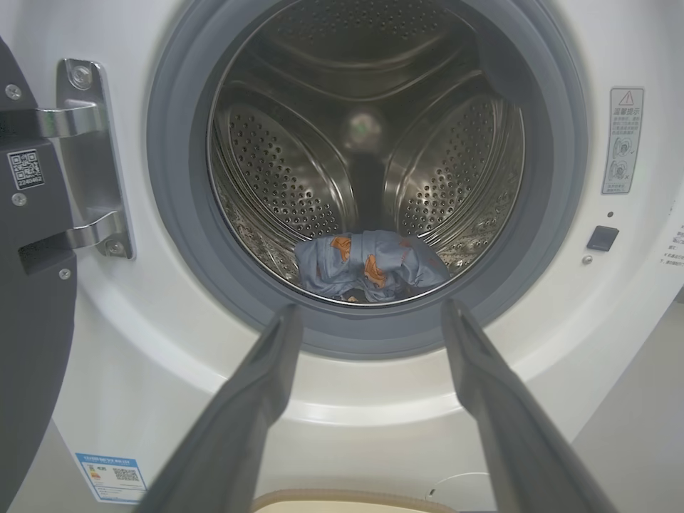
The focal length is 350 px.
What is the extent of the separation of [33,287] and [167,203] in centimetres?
9.6

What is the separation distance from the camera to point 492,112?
1.764 ft

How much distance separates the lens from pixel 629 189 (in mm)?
258

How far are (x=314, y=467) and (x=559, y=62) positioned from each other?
18.27 inches

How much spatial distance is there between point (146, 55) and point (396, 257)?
29.2 cm

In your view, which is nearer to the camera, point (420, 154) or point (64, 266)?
point (64, 266)

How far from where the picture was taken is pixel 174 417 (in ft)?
1.192

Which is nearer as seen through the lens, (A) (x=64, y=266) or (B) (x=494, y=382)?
(B) (x=494, y=382)

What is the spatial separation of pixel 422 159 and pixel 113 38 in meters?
0.455

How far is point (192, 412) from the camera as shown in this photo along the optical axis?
1.173 feet

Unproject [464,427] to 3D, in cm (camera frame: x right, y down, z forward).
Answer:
(14.1, 19.7, 37.3)

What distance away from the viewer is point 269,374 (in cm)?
8.1

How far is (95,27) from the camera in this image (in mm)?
226

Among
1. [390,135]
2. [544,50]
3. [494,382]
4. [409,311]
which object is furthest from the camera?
[390,135]

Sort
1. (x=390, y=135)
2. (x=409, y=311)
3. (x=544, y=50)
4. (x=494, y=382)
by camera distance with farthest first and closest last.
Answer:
(x=390, y=135) → (x=409, y=311) → (x=544, y=50) → (x=494, y=382)

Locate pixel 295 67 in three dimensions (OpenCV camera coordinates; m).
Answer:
(-0.067, -0.284, 0.542)

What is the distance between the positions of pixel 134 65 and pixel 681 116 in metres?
0.377

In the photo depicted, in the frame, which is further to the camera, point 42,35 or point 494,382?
point 42,35

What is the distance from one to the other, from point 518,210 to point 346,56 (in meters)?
0.370

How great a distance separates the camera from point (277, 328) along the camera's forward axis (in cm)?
9.4

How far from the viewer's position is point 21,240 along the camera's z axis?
0.699ft

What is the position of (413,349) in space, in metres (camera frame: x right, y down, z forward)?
(0.074, 0.095, 0.341)

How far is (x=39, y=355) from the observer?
0.237m
